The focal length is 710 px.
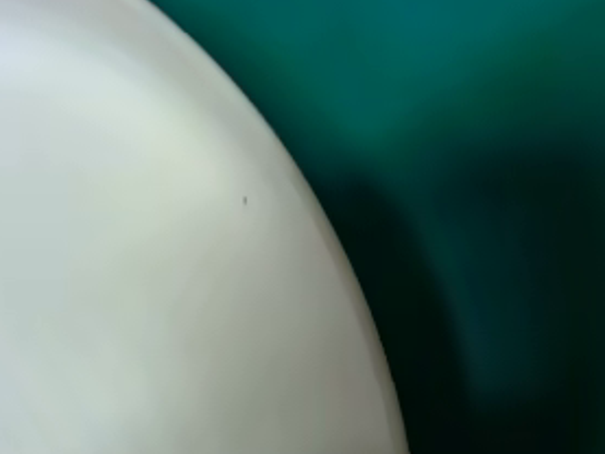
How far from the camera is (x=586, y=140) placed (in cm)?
9.5

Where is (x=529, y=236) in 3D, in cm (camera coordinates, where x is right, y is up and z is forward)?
(3.2, -0.1, 9.7)

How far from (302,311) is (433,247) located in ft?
0.07

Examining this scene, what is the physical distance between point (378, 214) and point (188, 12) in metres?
0.04

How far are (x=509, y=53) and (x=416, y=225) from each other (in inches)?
1.09

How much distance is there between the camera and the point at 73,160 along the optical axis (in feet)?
0.37

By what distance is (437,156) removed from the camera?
102 millimetres

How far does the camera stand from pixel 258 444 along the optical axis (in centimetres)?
9.9

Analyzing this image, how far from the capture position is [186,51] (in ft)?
0.35

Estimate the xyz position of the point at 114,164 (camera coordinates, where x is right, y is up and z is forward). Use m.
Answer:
(-0.027, 0.009, 0.111)

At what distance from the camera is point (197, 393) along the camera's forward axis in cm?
10.4

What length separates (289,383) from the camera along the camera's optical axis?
0.324 ft

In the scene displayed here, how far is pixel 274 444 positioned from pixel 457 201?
43mm

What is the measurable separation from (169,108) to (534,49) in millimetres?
53

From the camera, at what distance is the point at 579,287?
9.4 centimetres

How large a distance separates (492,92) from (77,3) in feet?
0.20

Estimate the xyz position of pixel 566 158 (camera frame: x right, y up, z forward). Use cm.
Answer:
(3.7, 1.0, 9.6)

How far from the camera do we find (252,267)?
0.10 metres
